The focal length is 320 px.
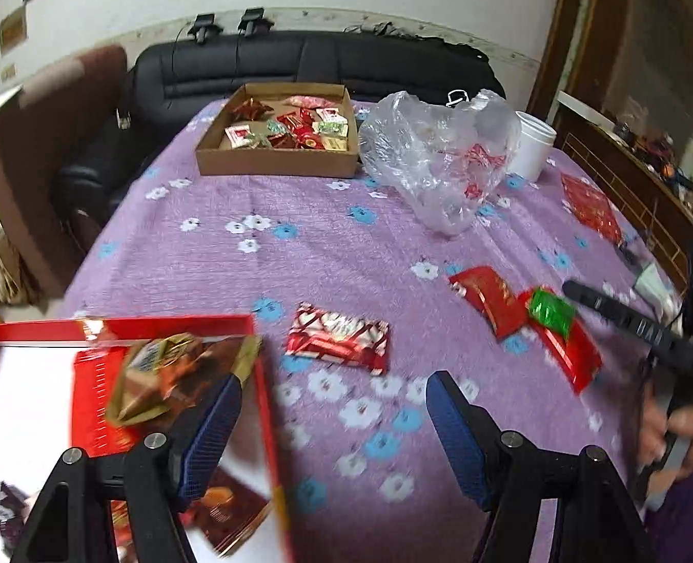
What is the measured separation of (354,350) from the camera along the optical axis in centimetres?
21.3

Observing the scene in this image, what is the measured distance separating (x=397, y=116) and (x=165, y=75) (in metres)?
1.354

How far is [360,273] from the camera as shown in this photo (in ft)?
0.907

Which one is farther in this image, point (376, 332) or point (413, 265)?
point (413, 265)

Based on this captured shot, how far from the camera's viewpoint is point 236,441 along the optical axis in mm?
166

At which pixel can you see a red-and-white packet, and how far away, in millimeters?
(338, 337), 216 millimeters

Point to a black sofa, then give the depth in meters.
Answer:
[297,66], 1.136 meters

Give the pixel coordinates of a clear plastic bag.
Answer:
(437, 156)

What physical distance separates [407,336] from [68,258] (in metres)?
1.430

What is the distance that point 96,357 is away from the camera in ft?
0.567

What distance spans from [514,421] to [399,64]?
150.6 centimetres

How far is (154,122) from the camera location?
3.592 ft

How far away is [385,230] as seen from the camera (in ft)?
1.053

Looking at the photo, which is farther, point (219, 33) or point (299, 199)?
point (219, 33)

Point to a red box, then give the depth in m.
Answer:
[118,322], 0.173 m

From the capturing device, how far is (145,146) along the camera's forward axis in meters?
1.067

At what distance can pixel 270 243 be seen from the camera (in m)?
0.288

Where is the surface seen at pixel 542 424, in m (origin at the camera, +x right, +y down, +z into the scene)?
(0.159, 0.112, 0.198)

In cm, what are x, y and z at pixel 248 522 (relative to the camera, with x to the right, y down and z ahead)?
(-5.3, 13.3, 13.1)

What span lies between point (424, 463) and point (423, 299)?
0.138m

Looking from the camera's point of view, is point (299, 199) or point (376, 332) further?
point (299, 199)
